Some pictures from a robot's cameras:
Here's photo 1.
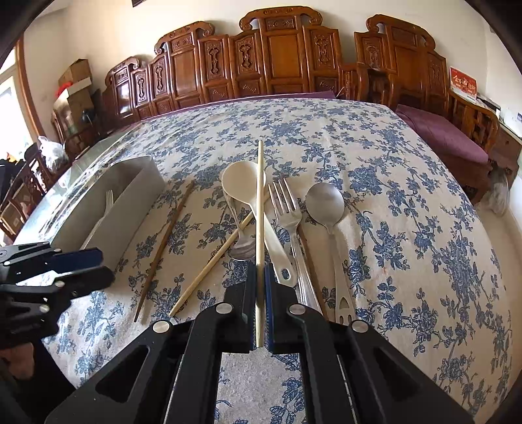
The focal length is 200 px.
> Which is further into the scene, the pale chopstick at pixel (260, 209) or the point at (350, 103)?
point at (350, 103)
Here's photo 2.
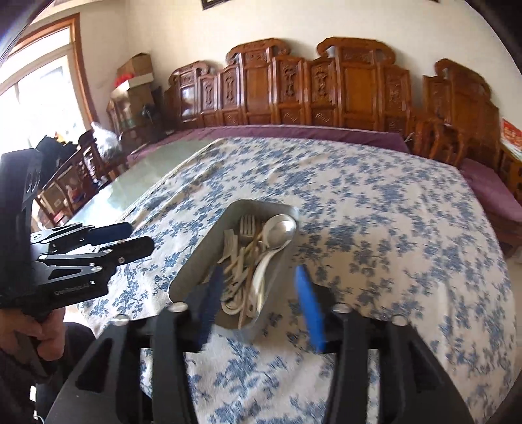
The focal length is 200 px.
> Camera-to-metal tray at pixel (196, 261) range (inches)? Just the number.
10.8
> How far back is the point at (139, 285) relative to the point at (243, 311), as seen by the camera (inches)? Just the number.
2.6
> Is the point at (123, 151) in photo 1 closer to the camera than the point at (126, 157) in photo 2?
Yes.
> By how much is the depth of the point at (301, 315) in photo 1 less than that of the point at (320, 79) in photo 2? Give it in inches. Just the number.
37.3
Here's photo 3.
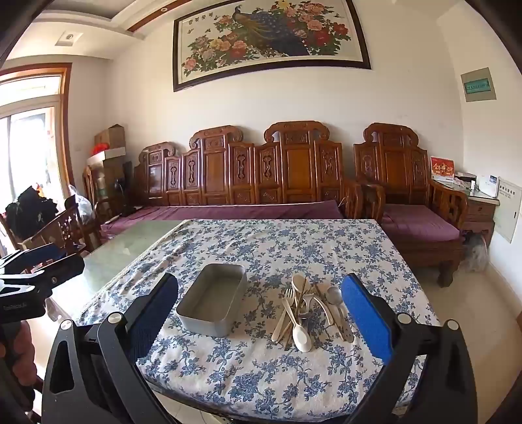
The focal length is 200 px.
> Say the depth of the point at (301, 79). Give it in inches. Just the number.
52.3
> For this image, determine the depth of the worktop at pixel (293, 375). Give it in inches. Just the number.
10.9
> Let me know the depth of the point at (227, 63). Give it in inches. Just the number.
54.0
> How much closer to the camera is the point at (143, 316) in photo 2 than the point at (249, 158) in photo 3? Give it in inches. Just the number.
53.0
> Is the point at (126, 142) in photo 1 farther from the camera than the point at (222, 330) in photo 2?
Yes.
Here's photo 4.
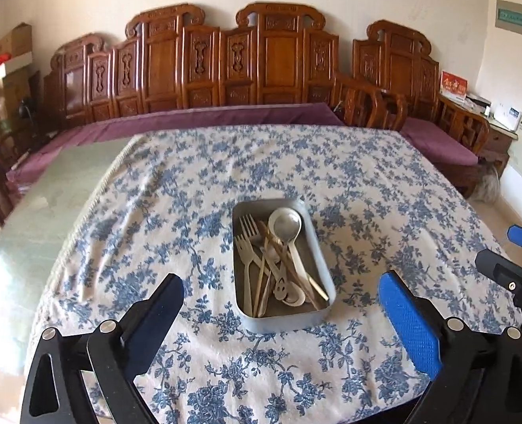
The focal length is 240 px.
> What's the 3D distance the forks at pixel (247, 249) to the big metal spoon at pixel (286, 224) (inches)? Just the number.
3.2
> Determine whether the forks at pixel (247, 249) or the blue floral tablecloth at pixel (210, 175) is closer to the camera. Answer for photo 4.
forks
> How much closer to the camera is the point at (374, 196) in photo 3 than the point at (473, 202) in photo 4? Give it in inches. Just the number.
10.6
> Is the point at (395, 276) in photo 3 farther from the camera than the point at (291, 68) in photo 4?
No.
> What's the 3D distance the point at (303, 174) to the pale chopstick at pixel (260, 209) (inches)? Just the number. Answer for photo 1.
5.5
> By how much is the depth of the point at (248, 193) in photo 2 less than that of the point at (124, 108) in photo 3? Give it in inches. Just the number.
50.7
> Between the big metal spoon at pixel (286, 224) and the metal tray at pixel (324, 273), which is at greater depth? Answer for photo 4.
big metal spoon
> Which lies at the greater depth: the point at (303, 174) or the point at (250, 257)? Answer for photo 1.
point at (303, 174)
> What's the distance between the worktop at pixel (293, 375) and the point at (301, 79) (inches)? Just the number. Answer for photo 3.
70.6
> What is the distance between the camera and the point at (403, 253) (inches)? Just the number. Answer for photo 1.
6.4
